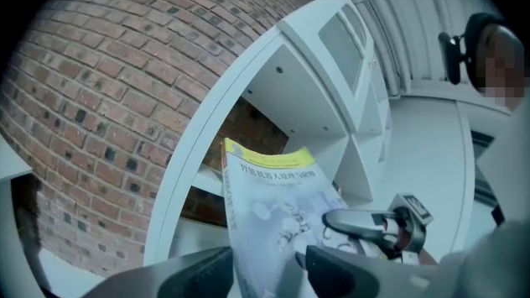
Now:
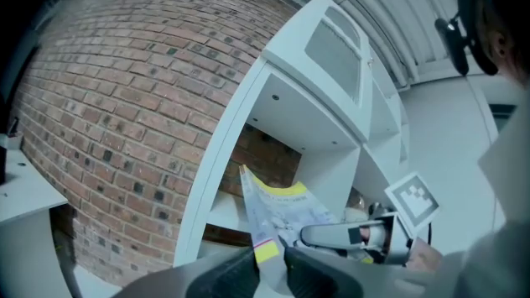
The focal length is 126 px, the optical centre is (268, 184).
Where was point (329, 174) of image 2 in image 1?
[316, 158]
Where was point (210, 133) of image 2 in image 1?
[198, 101]
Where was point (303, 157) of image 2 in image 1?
[290, 140]
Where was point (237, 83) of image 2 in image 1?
[235, 54]
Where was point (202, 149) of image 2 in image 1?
[186, 117]
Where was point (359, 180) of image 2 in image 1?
[341, 170]
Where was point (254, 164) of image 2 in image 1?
[239, 141]
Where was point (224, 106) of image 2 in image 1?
[217, 74]
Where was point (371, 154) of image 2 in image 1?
[356, 146]
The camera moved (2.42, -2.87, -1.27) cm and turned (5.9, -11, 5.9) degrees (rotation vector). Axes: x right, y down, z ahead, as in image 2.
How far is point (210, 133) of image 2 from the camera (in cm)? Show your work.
Same point in image 1: (198, 101)
Lens distortion: too large to triangulate
Depth by eye ≈ 41.1 cm
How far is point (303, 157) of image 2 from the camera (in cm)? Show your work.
Same point in image 1: (290, 140)
Lens distortion: small
With the camera's turn undone = (290, 140) rotated by (-5.9, 11, -5.9) degrees = (311, 149)
Parallax in x = 311 − 303 = 8 px, too small to triangulate
Depth by eye ≈ 46.3 cm
